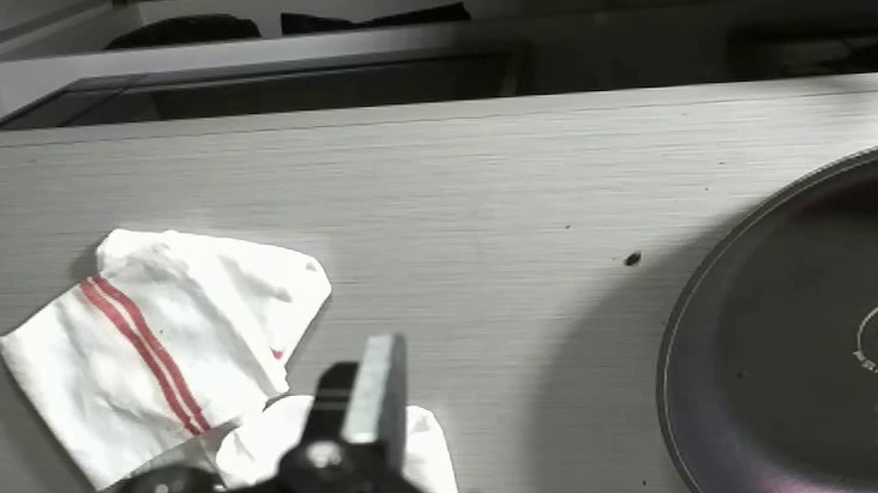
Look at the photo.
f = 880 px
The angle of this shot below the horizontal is 63 degrees.
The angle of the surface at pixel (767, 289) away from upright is 88 degrees.
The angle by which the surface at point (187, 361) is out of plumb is 79 degrees.
